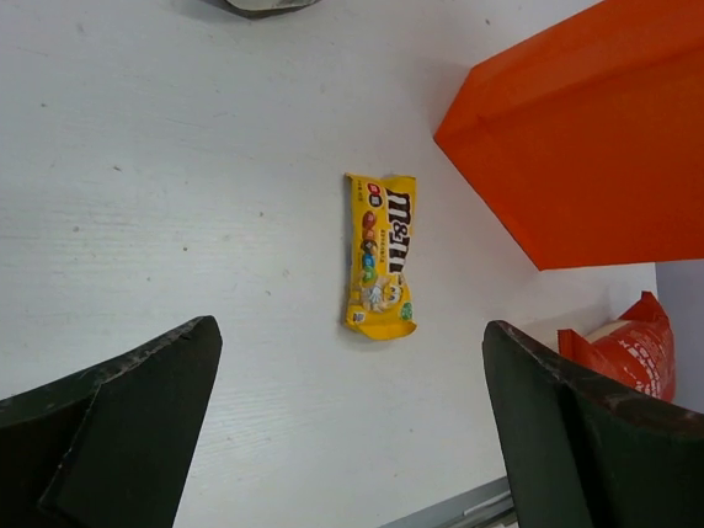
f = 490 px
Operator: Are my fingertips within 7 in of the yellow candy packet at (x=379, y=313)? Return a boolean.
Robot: False
